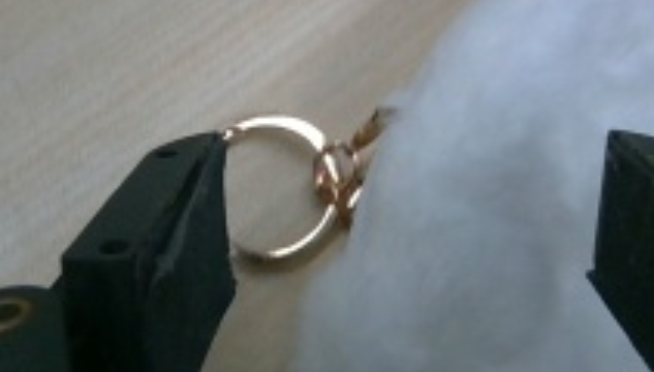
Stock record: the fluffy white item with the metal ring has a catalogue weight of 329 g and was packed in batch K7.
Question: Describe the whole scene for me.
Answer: A close-up view looks past two dark gripper jaws, set apart on the left and right, toward a pale surface that looks like wood. Between them is a fluffy white item, with a shiny gold-coloured metal ring and linked hardware poking out from its left side. The picture is somewhat blurry.

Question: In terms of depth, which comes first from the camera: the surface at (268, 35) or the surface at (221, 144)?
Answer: surface at (221, 144)

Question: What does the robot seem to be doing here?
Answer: It seems to be moving its open gripper into place to grasp the thing between its jaws.

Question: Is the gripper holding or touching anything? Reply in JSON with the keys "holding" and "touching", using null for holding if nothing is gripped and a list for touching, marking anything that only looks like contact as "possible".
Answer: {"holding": null, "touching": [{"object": "gold-coloured metal ring", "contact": "possible"}]}

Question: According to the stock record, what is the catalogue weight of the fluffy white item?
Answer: The stock record gives its catalogue weight as 329 g.

